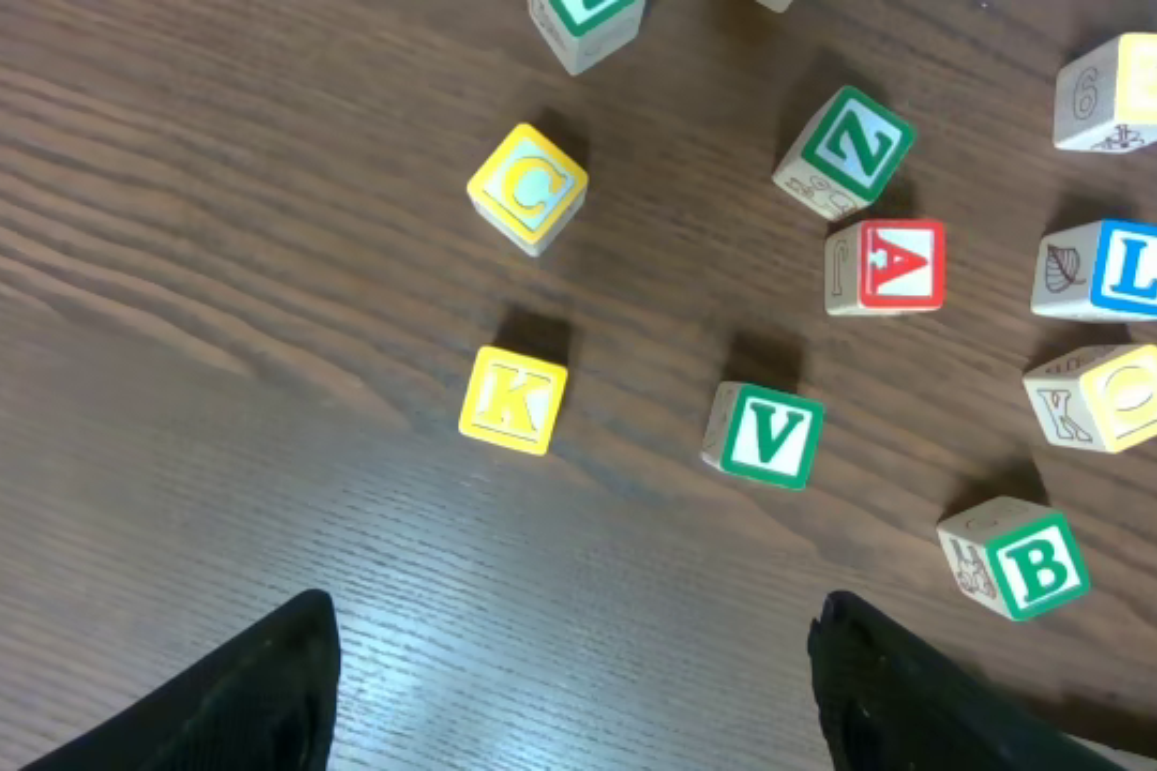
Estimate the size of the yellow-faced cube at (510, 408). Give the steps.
Real span ~ 3.0 cm
Opposite edges: (500, 444), (525, 355)
Span in the image = sqrt((525 - 500)**2 + (444 - 355)**2) = 92 px
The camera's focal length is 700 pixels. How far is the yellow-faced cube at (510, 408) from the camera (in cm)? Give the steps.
Depth = focal length * real span / span in the image = 700 * 3.0 / 92 = 22.8 cm
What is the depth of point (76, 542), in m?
0.256
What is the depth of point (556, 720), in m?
0.261
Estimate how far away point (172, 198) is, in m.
0.254
